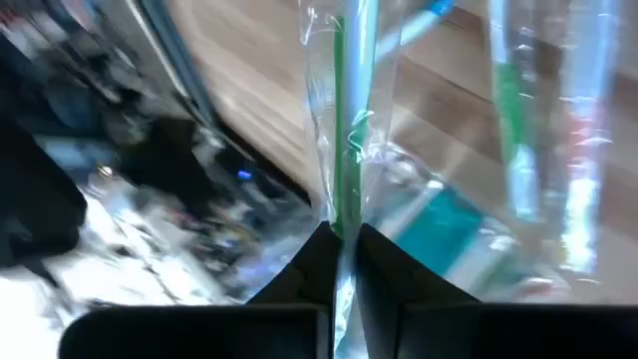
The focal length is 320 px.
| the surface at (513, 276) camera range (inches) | 10.5 |
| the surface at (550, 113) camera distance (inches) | 6.7 |
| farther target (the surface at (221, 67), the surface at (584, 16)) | surface at (221, 67) |
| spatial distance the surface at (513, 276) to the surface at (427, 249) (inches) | 3.0 |
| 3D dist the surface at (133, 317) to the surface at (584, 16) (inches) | 7.2 |
